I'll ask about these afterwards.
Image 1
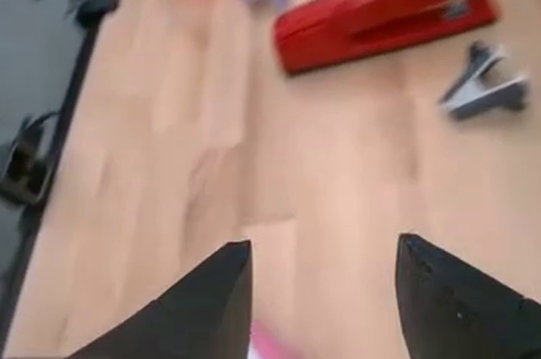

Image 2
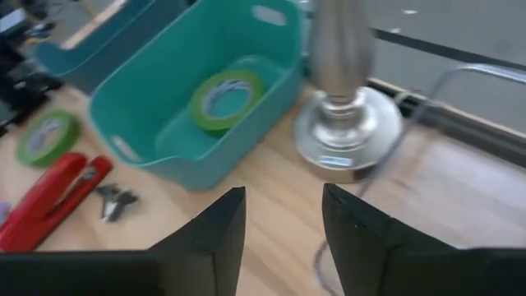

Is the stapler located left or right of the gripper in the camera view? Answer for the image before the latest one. right
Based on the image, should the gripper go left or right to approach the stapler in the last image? left
